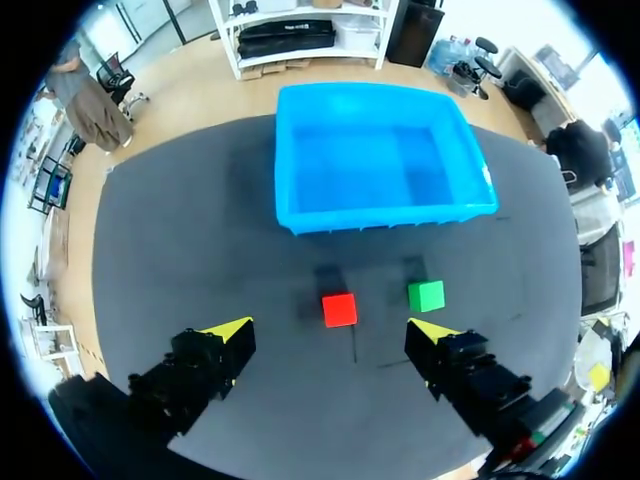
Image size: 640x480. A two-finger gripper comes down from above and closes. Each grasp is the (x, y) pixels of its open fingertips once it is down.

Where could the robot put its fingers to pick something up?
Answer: [[391, 293], [449, 287]]

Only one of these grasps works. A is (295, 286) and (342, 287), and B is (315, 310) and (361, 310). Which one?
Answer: B

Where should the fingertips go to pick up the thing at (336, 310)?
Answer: [[313, 311], [362, 303]]

